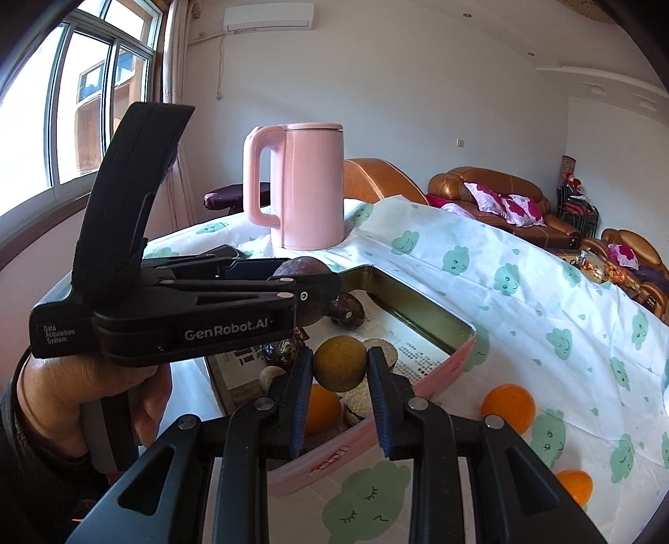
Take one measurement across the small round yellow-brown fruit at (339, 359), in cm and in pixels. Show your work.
Physical size ≈ 2.7 cm
Edge pixels: (339, 335), (339, 392)
Size in pixels = 392 - 335 = 57 px
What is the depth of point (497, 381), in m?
0.198
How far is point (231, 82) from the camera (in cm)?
157.0
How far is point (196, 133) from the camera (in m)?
1.722
